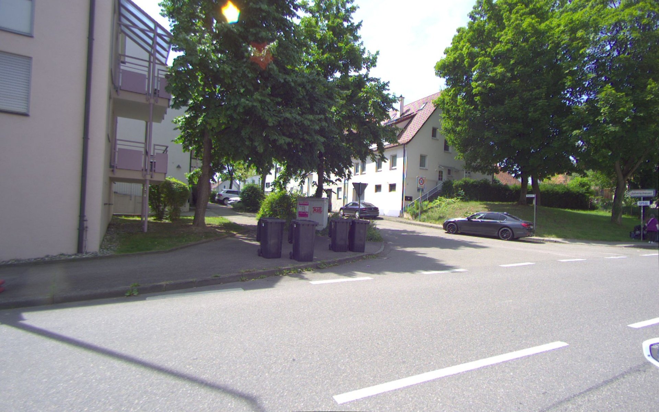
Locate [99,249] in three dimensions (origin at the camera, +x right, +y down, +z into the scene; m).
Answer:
(-5.78, 0.99, 8.39)

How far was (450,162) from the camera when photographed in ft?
108

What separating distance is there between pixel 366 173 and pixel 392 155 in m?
4.02

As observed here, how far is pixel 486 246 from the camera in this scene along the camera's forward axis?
44.8 ft

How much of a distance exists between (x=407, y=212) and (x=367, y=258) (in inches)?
745

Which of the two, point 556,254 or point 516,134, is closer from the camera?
point 556,254

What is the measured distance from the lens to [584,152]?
85.0ft

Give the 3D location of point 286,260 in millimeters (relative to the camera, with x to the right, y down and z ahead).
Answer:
(-1097, 1212, 8176)

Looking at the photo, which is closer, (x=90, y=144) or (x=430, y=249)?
(x=90, y=144)

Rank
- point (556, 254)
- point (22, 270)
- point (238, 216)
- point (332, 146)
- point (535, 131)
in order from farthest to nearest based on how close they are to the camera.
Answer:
point (535, 131) > point (238, 216) > point (332, 146) > point (556, 254) > point (22, 270)

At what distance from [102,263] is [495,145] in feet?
78.3

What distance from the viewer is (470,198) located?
28511 millimetres

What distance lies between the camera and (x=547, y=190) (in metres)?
33.4

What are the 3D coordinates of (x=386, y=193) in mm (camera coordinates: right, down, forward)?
(5176, -1341, 32279)

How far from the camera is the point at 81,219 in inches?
343

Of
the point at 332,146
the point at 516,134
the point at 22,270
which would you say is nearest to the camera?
the point at 22,270

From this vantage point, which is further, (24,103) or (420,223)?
(420,223)

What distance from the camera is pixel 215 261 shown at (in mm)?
7443

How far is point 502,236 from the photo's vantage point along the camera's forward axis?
60.9 ft

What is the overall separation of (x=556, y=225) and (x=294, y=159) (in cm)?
1846

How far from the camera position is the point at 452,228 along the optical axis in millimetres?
20664

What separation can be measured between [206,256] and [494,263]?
7877mm

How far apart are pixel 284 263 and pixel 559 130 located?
2119 centimetres
